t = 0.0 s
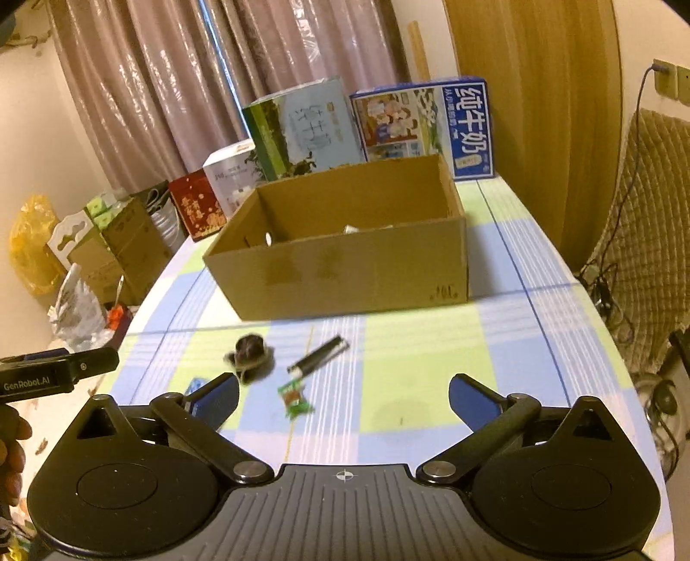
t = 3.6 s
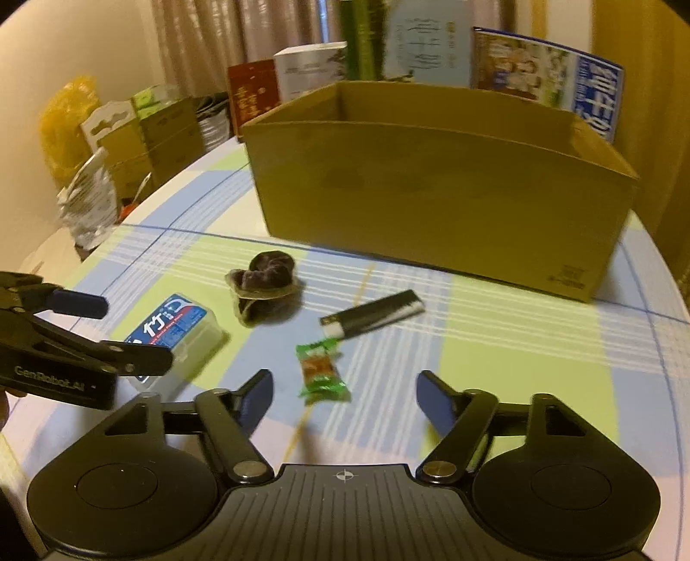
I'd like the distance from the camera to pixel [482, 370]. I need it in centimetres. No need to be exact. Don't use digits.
twenty-one centimetres
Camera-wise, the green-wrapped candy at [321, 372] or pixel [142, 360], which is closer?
pixel [142, 360]
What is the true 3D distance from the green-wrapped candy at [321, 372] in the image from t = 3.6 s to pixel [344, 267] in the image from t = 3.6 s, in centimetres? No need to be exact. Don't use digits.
twelve centimetres
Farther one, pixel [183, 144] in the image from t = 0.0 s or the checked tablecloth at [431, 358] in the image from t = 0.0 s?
pixel [183, 144] in the image from t = 0.0 s
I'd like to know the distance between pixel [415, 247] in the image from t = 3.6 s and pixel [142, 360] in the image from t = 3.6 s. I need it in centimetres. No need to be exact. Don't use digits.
twenty-three centimetres
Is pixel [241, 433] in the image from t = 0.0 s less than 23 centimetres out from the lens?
no
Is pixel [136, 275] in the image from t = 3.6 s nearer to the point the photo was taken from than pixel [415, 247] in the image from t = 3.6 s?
no
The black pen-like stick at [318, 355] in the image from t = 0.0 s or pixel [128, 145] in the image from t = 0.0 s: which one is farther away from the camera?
pixel [128, 145] in the image from t = 0.0 s
